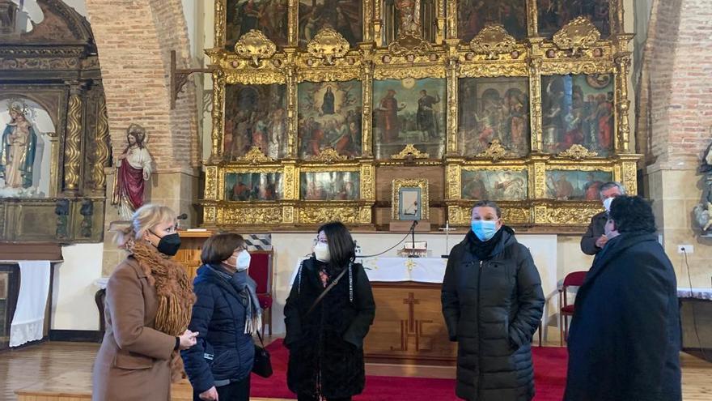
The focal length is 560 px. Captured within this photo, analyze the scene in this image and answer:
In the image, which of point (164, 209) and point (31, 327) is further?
point (31, 327)

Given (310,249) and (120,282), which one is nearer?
(120,282)

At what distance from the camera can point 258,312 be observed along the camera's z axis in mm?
3252

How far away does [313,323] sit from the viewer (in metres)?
3.21

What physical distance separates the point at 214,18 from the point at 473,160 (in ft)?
16.2

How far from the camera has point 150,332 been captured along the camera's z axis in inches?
95.0

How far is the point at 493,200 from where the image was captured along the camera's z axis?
8.51 m

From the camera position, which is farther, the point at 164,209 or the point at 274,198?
the point at 274,198

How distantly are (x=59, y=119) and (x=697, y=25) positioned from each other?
9.65 m

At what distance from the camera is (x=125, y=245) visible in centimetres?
252

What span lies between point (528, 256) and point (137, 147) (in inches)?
272

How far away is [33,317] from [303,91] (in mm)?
5182

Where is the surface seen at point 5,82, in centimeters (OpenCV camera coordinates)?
(-571, -192, 917)

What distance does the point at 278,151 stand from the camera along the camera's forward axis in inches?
355

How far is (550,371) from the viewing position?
573 cm

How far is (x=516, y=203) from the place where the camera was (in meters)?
8.41

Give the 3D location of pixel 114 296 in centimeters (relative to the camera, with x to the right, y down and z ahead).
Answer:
(-102, 41, 238)

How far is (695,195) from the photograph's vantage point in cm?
792

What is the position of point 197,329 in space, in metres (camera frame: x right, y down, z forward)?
(-0.79, 0.64, 2.80)

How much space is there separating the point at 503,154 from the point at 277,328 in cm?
426

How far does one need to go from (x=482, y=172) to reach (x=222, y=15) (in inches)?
193
